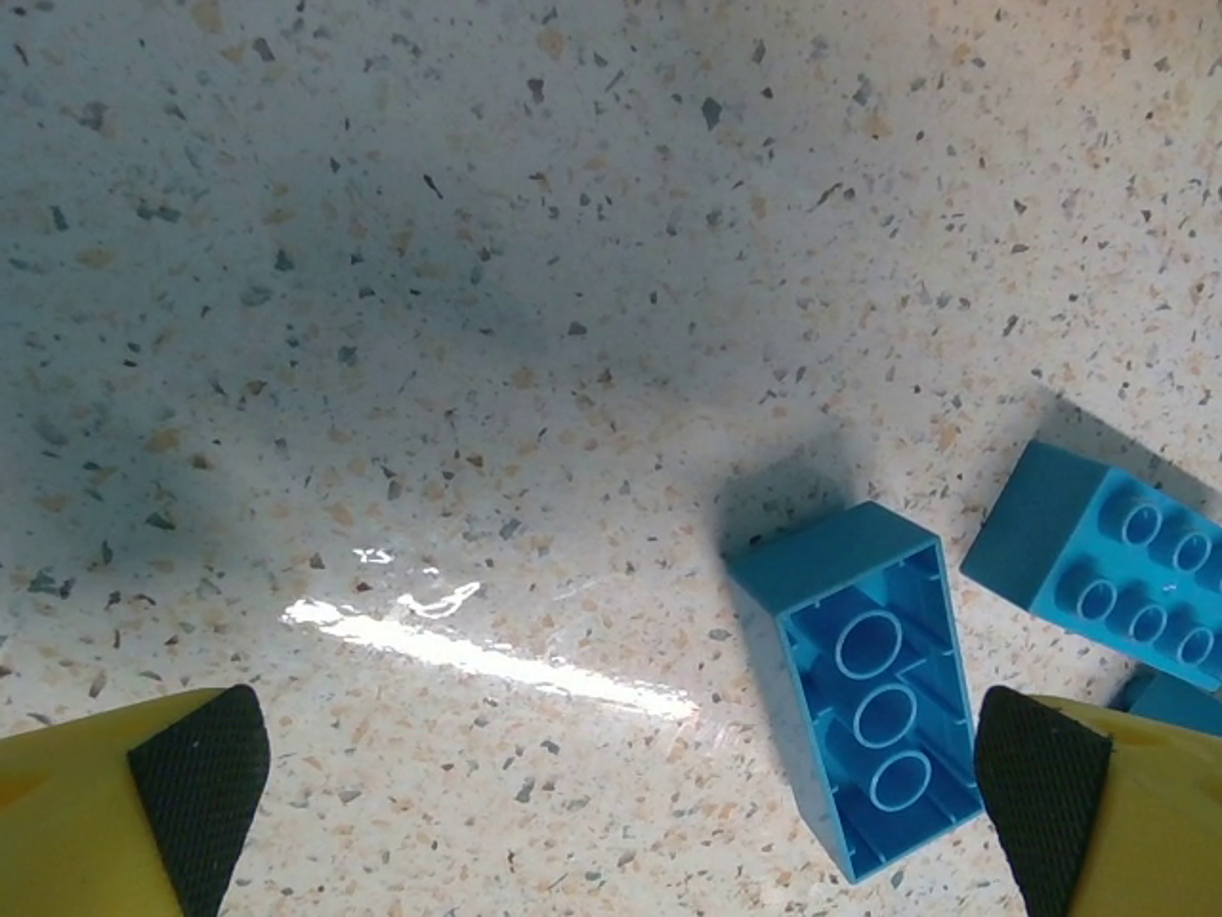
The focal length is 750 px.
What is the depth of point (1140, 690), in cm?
17.9
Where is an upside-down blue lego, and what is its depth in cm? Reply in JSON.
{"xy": [869, 679], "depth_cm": 13.0}
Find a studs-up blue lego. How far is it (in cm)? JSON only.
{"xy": [1119, 564], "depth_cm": 14.2}
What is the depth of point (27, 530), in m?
0.105
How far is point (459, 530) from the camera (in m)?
0.123
